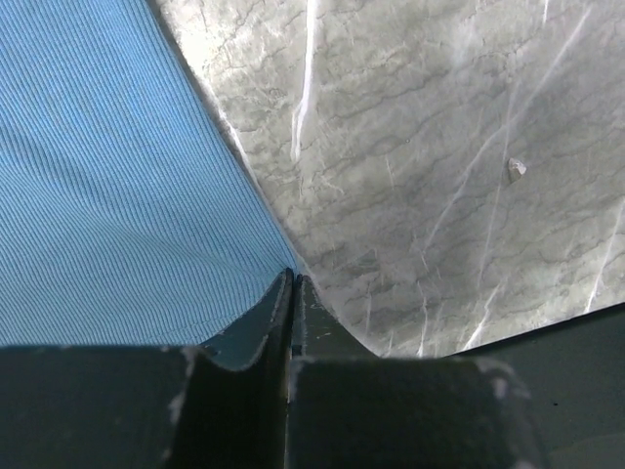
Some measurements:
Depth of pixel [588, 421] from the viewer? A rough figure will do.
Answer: 18 centimetres
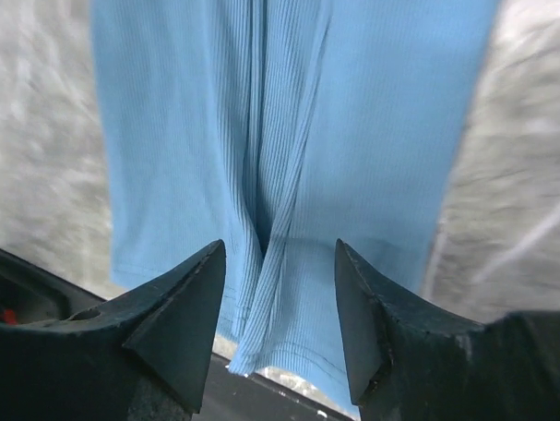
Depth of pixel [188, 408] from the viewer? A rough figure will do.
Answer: 10 centimetres
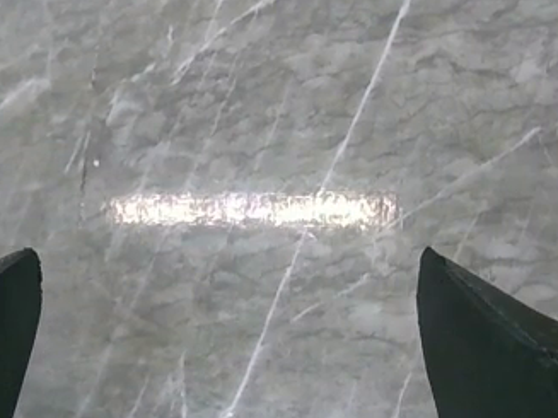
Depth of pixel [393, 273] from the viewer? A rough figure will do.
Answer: 33 centimetres
